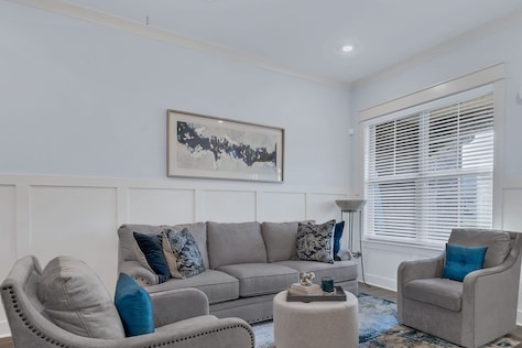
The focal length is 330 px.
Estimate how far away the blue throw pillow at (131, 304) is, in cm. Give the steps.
Endpoints: (122, 273), (138, 336)
True span ≈ 28.6 cm
Span in the image = √((138 − 122)² + (336 − 273)²) = 65 px
Depth = focal length × true span / span in the image = 330 × 28.6 / 65 = 145.2 cm
